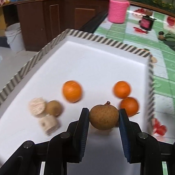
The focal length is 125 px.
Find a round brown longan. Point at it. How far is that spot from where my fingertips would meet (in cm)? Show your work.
Where the fingertips would meet: at (102, 115), depth ≈ 13.1 cm
Round brown longan: at (104, 117), depth ≈ 10.6 cm
Ahead = object depth − fingertip depth = 10.6 − 13.1 = -2.5 cm
Right of the fingertips ≈ 0.1 cm
Down from the fingertips ≈ -0.5 cm
Straight-line distance = √(ahead² + right² + down²) = √((-2.5)² + 0.1² + (-0.5)²) = 2.6 cm
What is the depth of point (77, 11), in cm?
123.2
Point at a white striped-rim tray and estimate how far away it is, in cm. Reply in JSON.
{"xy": [109, 45], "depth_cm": 30.0}
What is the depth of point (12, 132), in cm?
13.9
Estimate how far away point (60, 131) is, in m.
0.162
